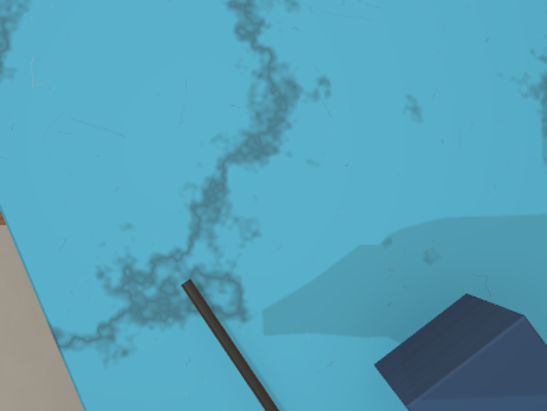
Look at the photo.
Along the viewing direction, how far away is the block @ (497, 392)? 171 mm
Not the pixel distance, the real one: how far is the block @ (497, 392) from pixel (133, 348)? 144 mm
Judging from the image, how far is pixel (170, 48) from pixel (514, 73)? 150 mm
